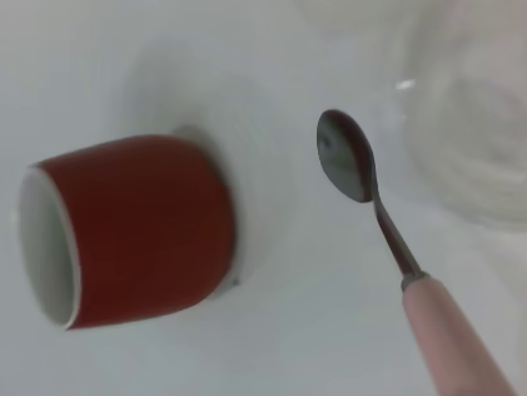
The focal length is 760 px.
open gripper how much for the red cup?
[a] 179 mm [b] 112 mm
b
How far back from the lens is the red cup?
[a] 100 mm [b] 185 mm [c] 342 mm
c
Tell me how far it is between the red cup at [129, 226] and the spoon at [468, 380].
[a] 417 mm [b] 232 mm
b
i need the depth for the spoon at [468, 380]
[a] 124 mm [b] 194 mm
a
